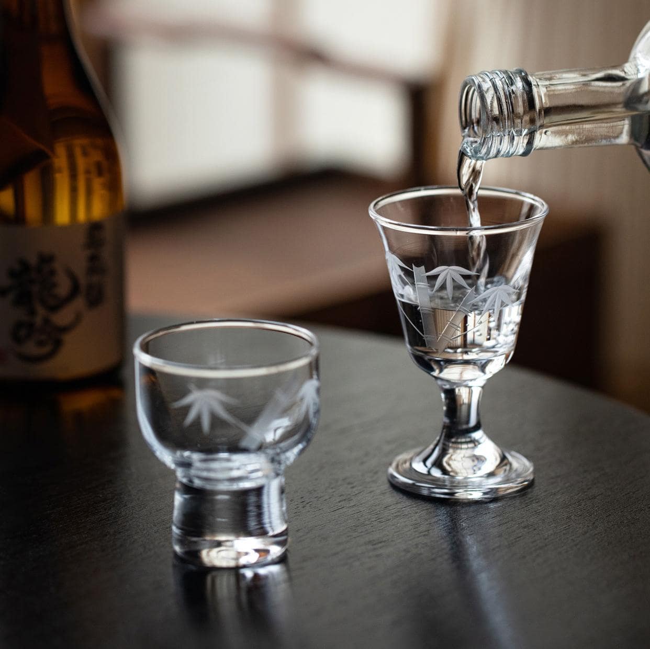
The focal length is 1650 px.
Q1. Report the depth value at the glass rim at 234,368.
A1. 0.445 m.

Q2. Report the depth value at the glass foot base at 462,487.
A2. 0.511 m.

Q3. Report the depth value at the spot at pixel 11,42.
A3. 0.618 m.

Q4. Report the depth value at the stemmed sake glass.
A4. 0.501 m.

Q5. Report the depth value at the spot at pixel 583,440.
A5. 0.560 m.

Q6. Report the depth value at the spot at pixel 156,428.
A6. 0.455 m.

